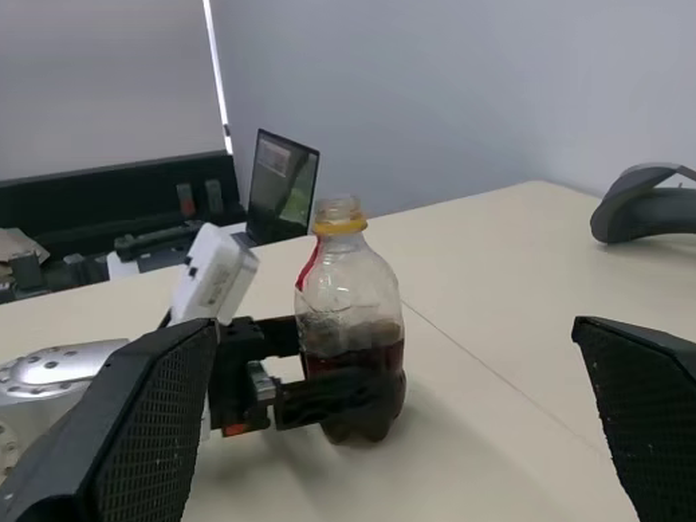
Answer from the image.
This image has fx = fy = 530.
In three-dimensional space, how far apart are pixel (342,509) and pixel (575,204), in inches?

~22.7 inches

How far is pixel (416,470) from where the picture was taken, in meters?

~0.316 meters

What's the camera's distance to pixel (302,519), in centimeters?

~28.8 centimeters

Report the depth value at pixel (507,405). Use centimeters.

~36.5 centimeters

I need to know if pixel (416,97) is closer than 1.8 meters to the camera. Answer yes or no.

yes

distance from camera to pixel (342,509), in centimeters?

~29.2 centimeters

